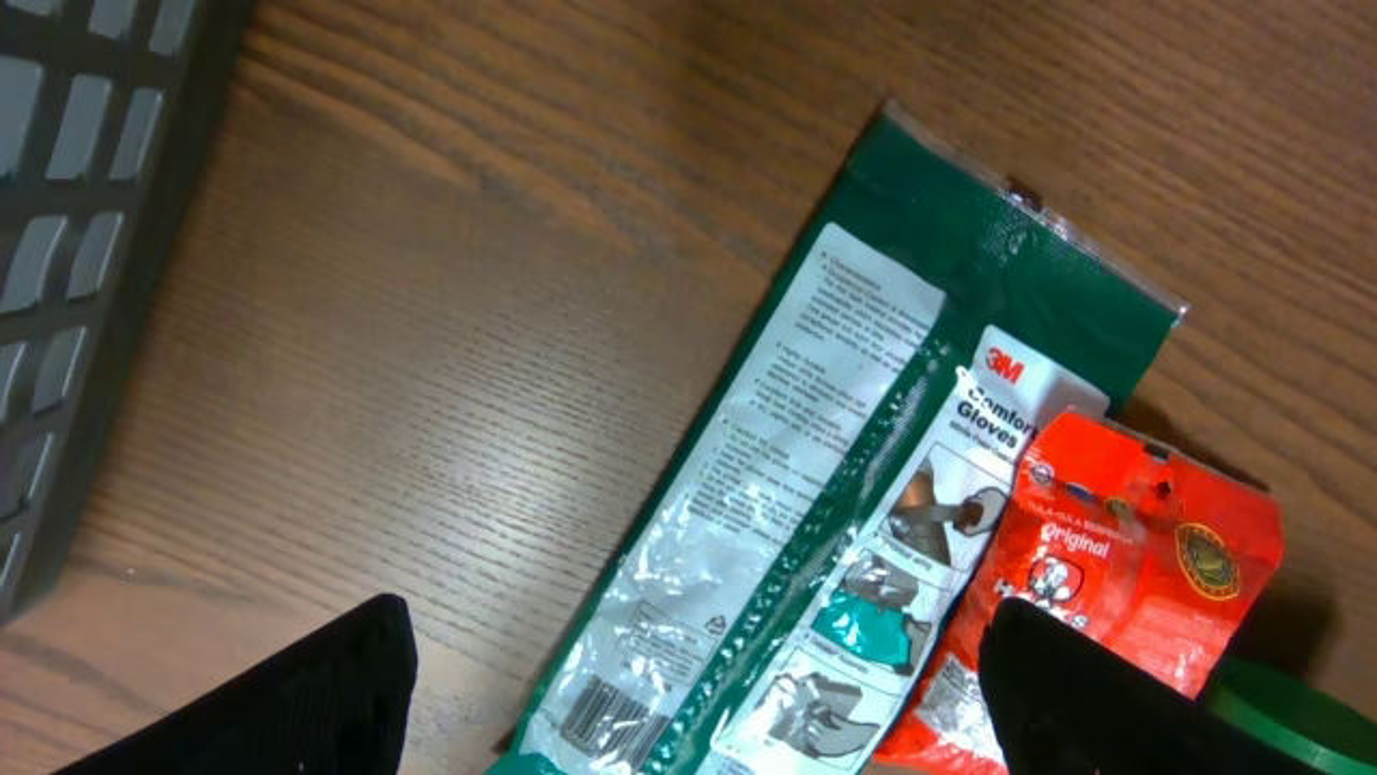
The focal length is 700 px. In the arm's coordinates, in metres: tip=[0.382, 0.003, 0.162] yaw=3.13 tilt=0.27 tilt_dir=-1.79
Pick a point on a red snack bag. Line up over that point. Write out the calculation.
Red snack bag: pixel (1134, 545)
Spot straight below the gripper: (664, 391)
Gap right in the picture ~ 0.169 m
Gap up in the picture ~ -0.050 m
Picture right, in the arm's axes = (cos(yaw), sin(yaw)) = (cos(3.13), sin(3.13)) = (-1.000, 0.012)
Picture up, in the arm's axes = (-sin(yaw), cos(yaw)) = (-0.012, -1.000)
Move = gap right * picture right + gap up * picture up = 0.169 * (-1.000, 0.012) + (-0.050) * (-0.012, -1.000) = (-0.168, 0.052) m
New position = tip + move = (0.382, 0.003) + (-0.168, 0.052) = (0.214, 0.055) m
Length of the move = sqrt((-0.168)**2 + 0.052**2) = 0.176 m
Lined up already (within 0.02 m)? 0.176 >= 0.02, so no
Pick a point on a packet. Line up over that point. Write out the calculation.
Packet: pixel (949, 323)
Spot straight below the gripper: (664, 391)
Gap right in the picture ~ 0.102 m
Gap up in the picture ~ 0.027 m
Picture right, in the arm's axes = (cos(yaw), sin(yaw)) = (cos(3.13), sin(3.13)) = (-1.000, 0.012)
Picture up, in the arm's axes = (-sin(yaw), cos(yaw)) = (-0.012, -1.000)
Move = gap right * picture right + gap up * picture up = 0.102 * (-1.000, 0.012) + 0.027 * (-0.012, -1.000) = (-0.102, -0.026) m
New position = tip + move = (0.382, 0.003) + (-0.102, -0.026) = (0.280, -0.023) m
Length of the move = sqrt((-0.102)**2 + (-0.026)**2) = 0.105 m
Lined up already (within 0.02 m)? 0.105 >= 0.02, so no
